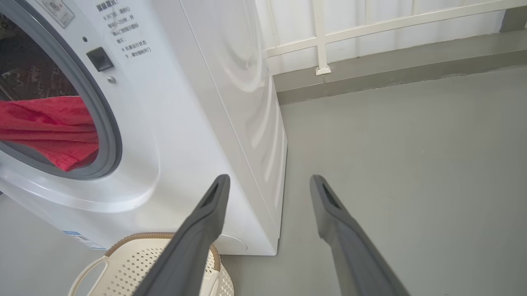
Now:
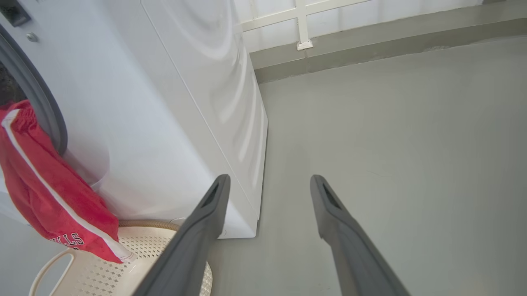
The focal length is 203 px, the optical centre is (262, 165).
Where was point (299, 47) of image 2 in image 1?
[317, 73]
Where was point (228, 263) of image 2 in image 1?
[249, 279]
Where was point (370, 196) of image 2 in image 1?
[389, 220]
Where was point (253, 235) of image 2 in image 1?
[273, 253]
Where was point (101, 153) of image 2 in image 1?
[149, 172]
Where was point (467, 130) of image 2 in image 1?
[486, 157]
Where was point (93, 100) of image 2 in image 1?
[155, 131]
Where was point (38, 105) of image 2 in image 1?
[103, 130]
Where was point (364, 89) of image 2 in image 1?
[382, 114]
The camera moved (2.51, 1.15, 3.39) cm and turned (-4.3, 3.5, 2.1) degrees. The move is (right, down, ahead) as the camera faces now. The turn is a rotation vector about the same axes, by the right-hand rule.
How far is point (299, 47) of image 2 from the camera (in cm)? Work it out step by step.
Match in image 1: (317, 73)
Lens distortion: small
Without the rotation = (317, 73) rotated by (4.3, -3.5, -2.1) degrees = (302, 54)
Disparity in y = 54 - 47 = 7 px, too small to triangulate
Estimated depth ≈ 99.3 cm
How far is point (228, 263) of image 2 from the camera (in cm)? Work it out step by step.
Match in image 1: (249, 279)
Lens distortion: small
Without the rotation = (249, 279) rotated by (4.3, -3.5, -2.1) degrees = (241, 261)
Disparity in x = 241 - 228 = 13 px
Pixels from centre = 241 - 262 = -21 px
Depth = (focal length × move right - pixels from centre × move ahead) / disparity = (203 × 2.51 - (-21) × 3.39) / 13 = (509.53 - (-71.19)) / 13 = 580.72 / 13 = 44.7 cm
